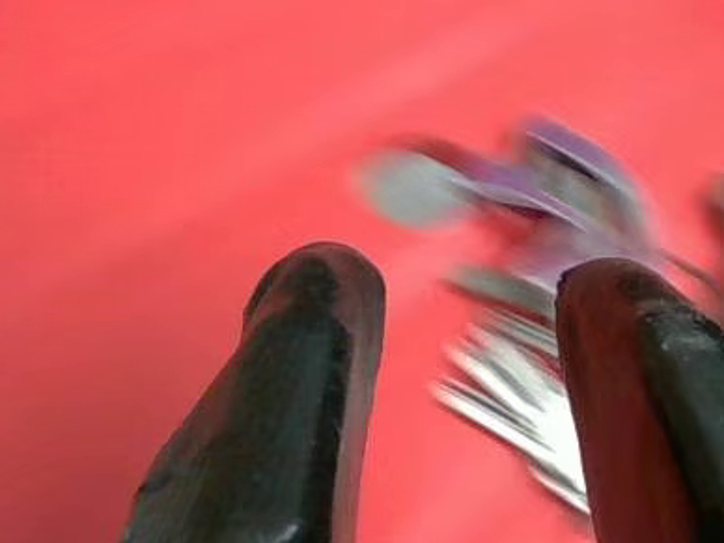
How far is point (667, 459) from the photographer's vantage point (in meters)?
0.061

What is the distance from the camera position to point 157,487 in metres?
0.062

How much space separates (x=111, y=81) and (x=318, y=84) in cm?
5.0

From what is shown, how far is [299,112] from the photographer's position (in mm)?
188

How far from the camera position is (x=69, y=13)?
0.196m

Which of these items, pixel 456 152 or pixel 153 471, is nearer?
pixel 153 471

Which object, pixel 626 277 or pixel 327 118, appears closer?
pixel 626 277

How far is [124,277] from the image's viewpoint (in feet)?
0.530

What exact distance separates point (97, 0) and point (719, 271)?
0.565 ft

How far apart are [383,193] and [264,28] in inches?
2.30

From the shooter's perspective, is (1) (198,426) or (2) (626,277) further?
(2) (626,277)

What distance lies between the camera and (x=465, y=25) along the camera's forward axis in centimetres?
20.9

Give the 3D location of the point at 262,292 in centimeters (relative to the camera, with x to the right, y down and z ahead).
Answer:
(-1.1, 0.2, 8.6)

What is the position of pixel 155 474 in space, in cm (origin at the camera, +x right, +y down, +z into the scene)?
(-1.7, 1.6, 6.3)

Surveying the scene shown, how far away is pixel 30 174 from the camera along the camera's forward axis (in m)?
0.171

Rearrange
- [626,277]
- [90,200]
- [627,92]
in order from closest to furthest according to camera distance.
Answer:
[626,277] < [90,200] < [627,92]

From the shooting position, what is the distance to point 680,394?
6.2 centimetres

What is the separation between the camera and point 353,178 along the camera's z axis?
181 millimetres

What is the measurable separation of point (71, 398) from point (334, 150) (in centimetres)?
8.1

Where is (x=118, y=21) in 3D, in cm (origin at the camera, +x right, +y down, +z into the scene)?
(-6.1, -6.4, 19.6)

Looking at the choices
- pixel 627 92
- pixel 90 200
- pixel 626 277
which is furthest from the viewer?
pixel 627 92

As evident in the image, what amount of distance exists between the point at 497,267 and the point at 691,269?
0.051 m
